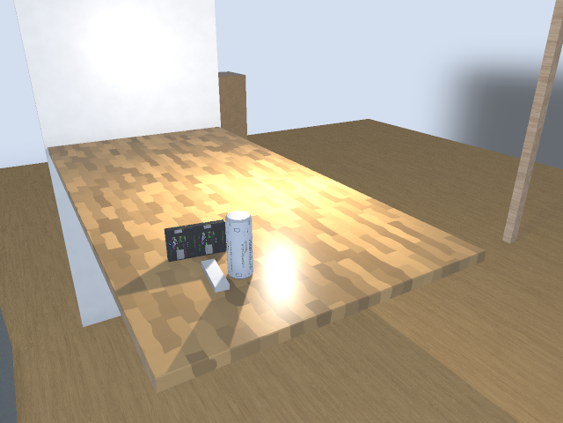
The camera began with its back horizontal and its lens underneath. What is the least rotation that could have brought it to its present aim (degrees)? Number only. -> 67
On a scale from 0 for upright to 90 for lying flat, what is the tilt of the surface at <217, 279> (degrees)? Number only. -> 89
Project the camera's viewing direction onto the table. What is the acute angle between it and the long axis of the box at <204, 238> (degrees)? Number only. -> 68
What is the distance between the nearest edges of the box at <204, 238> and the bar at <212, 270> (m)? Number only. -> 0.044
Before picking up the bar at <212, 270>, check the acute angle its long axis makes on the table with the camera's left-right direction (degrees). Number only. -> 67
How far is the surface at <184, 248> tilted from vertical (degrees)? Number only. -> 0
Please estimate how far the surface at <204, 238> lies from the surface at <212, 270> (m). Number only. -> 0.095
